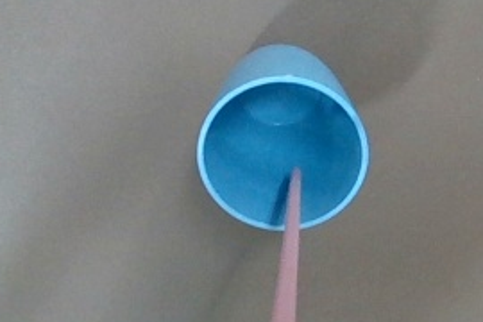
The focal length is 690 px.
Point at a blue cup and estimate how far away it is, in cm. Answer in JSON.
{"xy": [281, 117], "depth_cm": 40.5}
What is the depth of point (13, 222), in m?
0.435
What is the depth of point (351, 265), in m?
0.467
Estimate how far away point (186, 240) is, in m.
0.449
